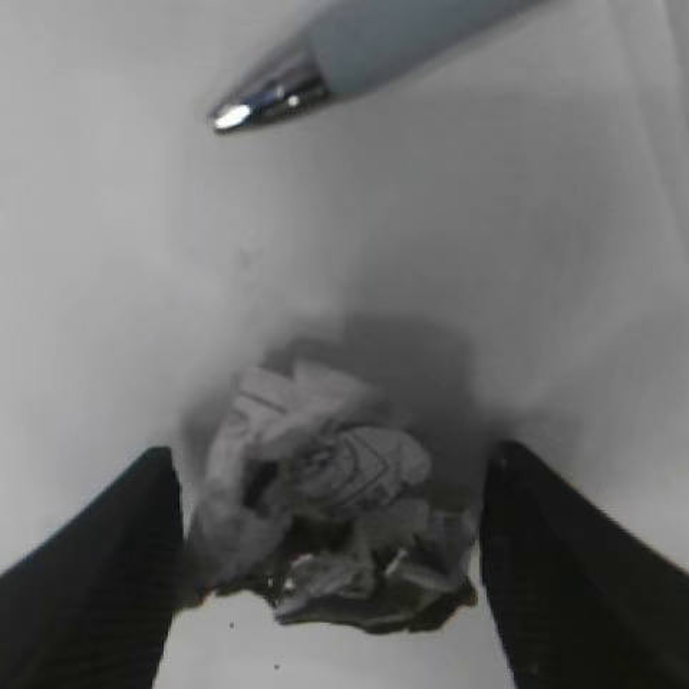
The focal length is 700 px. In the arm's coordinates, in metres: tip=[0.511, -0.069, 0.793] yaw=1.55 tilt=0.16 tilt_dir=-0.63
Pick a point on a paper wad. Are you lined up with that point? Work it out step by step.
Paper wad: pixel (329, 518)
Where the gripper would land: (327, 465)
Gap right in the picture: about 0.002 m
Gap up in the picture: about 0.005 m, after correcting for the viewing angle (in raw pixels, the point is below the landing spot)
Picture right, in the arm's axes = (cos(yaw), sin(yaw)) = (cos(1.55), sin(1.55)) = (0.021, 1.000)
Picture up, in the arm's axes = (-sin(yaw), cos(yaw)) = (-1.000, 0.021)
Move = gap right * picture right + gap up * picture up = 0.002 * (0.021, 1.000) + 0.005 * (-1.000, 0.021) = (-0.005, 0.002) m
Goal = tip + move = (0.511, -0.069) + (-0.005, 0.002) = (0.506, -0.067) m
Distance to move = sqrt((-0.005)^2 + 0.002^2) = 0.005 m
Lined up (within 0.02 m)? 0.005 < 0.02, so yes
